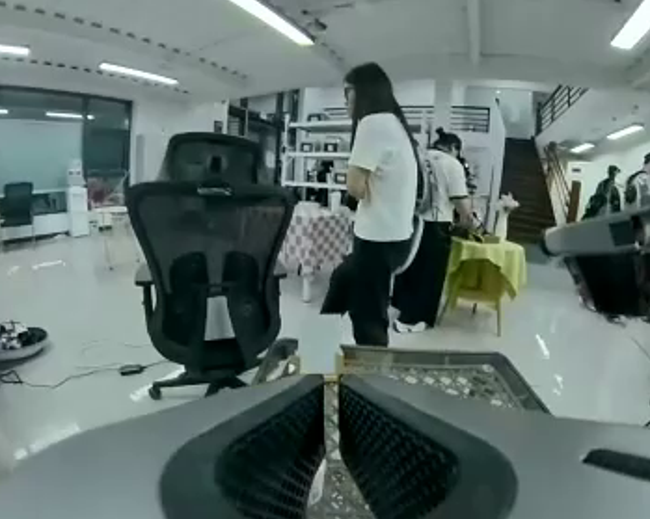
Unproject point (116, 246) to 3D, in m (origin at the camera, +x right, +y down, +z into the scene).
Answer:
(-3.151, -0.148, 3.693)

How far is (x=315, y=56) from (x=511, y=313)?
3.839 metres

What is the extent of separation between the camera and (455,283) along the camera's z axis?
2194mm

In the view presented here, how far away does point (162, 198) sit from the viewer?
2.428ft

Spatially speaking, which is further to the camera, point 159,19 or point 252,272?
point 159,19

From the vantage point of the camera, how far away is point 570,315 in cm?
228.9

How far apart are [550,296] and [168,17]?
216.40 inches

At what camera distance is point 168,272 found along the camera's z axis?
88.1 centimetres

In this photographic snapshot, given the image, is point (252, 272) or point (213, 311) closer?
point (213, 311)

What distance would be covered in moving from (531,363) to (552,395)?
13.05 inches

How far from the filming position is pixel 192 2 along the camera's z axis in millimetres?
2065

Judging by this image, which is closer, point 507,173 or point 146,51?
point 146,51

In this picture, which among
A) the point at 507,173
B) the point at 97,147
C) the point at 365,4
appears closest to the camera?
the point at 365,4

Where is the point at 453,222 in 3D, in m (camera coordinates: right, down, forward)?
(0.976, -0.274, 1.995)

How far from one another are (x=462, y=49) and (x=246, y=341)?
13.054ft

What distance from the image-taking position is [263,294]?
41.33 inches

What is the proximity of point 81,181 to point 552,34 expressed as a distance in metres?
7.030

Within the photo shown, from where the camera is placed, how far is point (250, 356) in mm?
994

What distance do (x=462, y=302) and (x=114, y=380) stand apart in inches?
111.43

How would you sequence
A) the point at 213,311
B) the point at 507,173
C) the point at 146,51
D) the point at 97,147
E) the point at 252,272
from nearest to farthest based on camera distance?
the point at 213,311 < the point at 252,272 < the point at 146,51 < the point at 97,147 < the point at 507,173

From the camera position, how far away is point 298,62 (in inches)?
144.53

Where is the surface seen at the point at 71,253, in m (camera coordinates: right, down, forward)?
(-3.508, -0.010, 3.135)

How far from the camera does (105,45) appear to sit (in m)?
2.430
